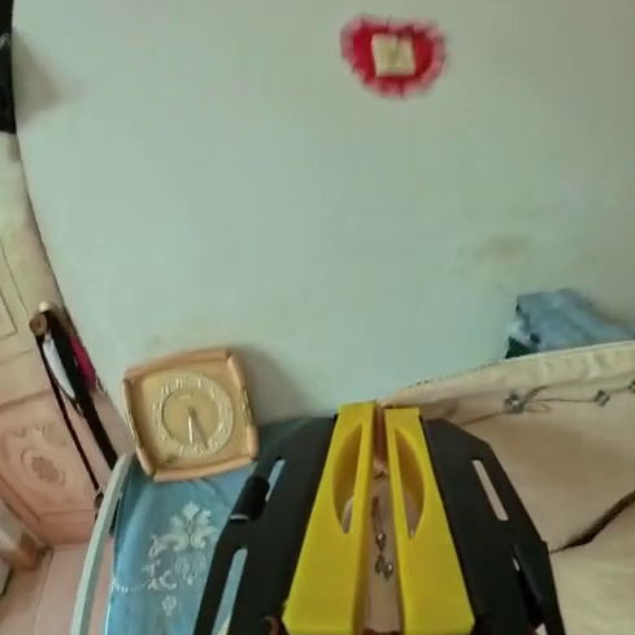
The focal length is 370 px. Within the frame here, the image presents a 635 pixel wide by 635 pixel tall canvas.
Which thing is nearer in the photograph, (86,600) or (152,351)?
(86,600)

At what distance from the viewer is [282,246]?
1.264 m

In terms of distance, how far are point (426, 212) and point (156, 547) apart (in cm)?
145.5

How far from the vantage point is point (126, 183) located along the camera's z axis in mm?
1137

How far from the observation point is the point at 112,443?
1.445 metres

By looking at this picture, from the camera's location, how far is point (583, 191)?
48.85 inches

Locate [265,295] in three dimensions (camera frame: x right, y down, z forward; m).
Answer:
(-0.183, -0.082, 1.317)

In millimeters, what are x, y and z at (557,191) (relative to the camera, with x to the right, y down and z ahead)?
(904, -558, 1239)

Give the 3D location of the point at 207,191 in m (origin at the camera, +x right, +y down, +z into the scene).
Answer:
(-0.361, -0.420, 1.179)

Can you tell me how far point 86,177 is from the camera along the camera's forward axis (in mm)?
1110

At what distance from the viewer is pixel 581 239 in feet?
4.326

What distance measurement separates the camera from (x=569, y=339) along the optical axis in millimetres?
1056

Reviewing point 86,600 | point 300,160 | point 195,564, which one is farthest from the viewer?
point 300,160

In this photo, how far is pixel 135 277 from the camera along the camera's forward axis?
4.069 ft

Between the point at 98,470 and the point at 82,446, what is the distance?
5.80 inches

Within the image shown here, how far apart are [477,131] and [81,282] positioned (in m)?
1.461

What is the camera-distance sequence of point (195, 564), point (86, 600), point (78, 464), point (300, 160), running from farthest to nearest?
point (78, 464) > point (300, 160) > point (195, 564) > point (86, 600)

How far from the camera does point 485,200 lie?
124.6 centimetres

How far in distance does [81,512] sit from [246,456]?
1.338 m

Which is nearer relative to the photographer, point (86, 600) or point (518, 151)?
point (86, 600)

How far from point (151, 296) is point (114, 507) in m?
0.743

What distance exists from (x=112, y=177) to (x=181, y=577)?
1274 millimetres

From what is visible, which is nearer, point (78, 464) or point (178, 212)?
point (178, 212)
